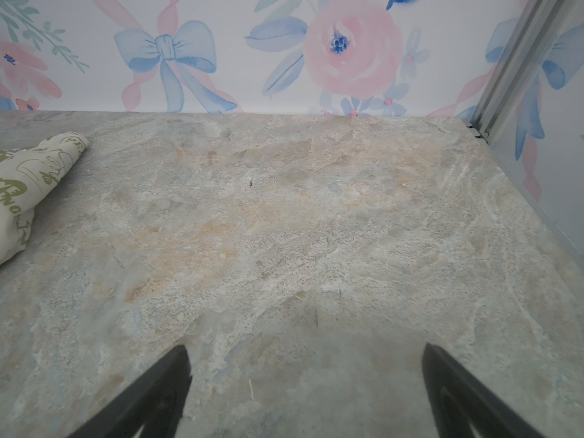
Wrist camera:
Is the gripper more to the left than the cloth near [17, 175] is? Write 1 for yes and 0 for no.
0

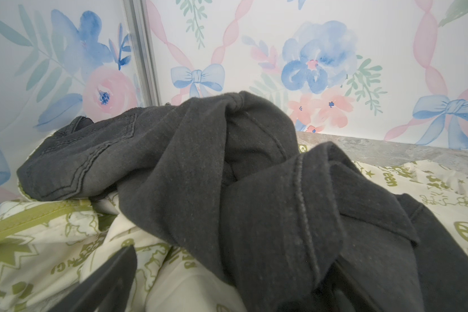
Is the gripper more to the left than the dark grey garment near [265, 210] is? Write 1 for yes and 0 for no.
1

